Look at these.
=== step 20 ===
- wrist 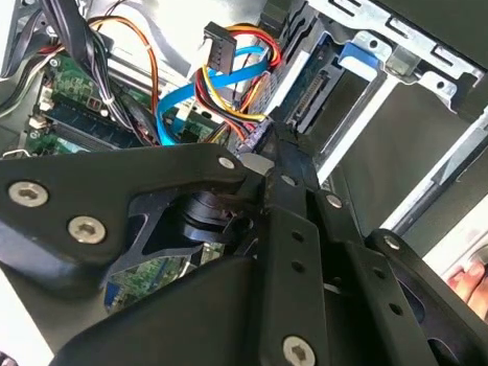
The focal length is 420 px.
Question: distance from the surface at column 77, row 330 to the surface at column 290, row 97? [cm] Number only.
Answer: 15.4

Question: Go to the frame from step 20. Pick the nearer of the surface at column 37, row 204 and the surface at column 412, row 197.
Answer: surface at column 37, row 204

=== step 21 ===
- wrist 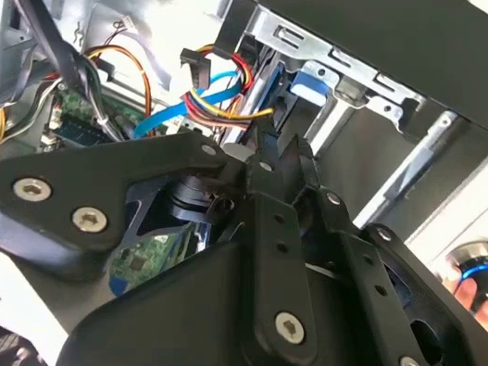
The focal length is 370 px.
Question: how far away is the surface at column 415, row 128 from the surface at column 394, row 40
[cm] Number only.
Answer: 4.4

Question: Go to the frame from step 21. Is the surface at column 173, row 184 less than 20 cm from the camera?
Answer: yes

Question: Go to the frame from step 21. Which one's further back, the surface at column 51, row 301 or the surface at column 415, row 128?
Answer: surface at column 415, row 128

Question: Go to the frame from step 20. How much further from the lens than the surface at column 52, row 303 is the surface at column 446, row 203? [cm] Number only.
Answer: 12.4

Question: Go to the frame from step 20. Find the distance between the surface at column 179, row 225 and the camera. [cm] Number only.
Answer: 10.9

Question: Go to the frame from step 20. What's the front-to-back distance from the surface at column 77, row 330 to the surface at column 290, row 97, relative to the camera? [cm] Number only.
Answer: 13.1

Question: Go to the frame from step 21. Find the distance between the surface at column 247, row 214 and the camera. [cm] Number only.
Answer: 9.4

